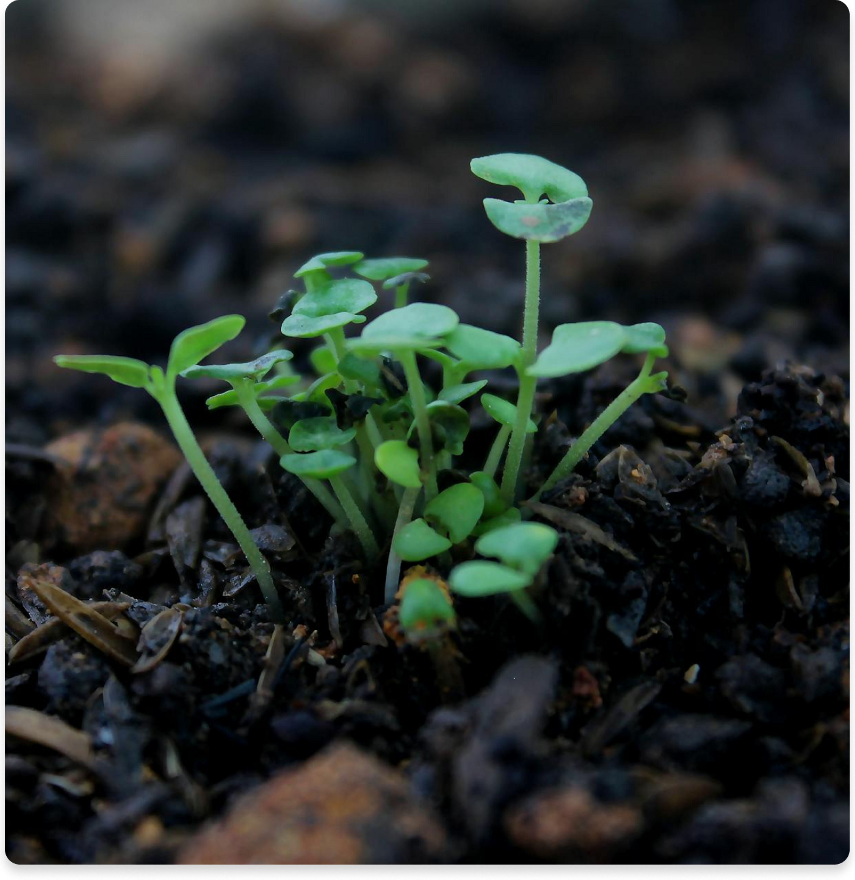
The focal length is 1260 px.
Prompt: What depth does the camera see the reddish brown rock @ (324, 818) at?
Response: 2.1 inches.

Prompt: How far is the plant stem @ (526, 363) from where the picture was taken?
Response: 2.5 inches.

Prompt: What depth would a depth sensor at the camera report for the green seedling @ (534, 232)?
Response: 2.4 inches.

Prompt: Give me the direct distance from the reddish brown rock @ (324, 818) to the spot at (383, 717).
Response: 0.3 inches.

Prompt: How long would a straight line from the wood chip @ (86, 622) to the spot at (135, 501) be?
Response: 0.7 inches.

